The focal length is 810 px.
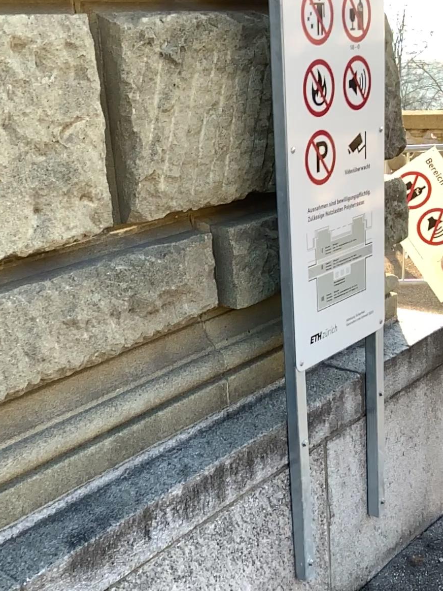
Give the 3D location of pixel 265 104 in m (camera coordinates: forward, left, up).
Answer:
(2.05, -0.11, 0.48)

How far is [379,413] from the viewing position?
238 cm

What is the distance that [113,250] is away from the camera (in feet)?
5.90

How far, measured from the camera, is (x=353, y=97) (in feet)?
6.69

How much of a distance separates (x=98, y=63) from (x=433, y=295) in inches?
140

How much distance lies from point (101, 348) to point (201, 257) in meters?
0.36

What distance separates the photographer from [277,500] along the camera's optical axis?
2093 millimetres

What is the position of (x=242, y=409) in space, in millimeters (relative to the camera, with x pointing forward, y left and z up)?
(2120, -56, -300)

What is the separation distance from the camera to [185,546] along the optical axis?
1.84m

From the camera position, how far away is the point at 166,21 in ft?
5.80

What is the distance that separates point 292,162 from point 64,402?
0.77 metres

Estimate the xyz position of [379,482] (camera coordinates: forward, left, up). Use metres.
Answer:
(2.45, -0.48, -0.56)

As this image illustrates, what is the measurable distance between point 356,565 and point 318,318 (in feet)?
2.87

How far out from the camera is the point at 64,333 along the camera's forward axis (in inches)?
64.5

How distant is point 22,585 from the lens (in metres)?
1.49

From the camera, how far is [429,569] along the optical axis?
2577 mm

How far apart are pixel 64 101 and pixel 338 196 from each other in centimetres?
78
